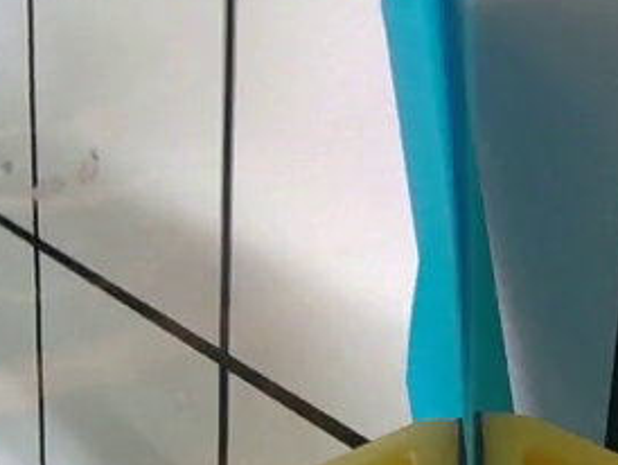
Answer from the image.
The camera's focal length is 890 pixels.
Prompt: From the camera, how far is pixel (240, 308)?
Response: Roughly 19.9 centimetres

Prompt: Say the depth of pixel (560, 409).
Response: Roughly 13.4 centimetres

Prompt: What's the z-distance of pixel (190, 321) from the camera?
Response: Roughly 21.7 centimetres

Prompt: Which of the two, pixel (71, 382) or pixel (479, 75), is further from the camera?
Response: Pixel (71, 382)

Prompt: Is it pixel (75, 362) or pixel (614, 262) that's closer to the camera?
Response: Pixel (614, 262)

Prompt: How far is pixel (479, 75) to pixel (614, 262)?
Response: Roughly 3.6 centimetres

